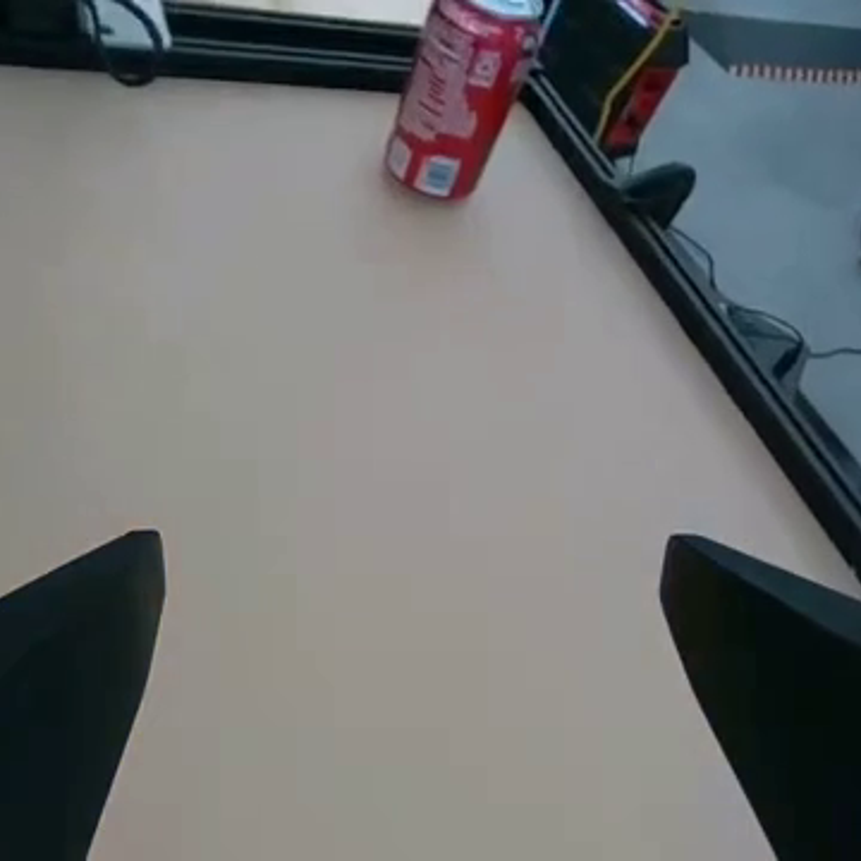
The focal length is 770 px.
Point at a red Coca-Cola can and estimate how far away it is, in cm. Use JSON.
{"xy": [481, 34], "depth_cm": 41.6}
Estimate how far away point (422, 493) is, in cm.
35.6
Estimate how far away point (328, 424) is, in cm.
36.8
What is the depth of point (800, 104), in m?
3.08
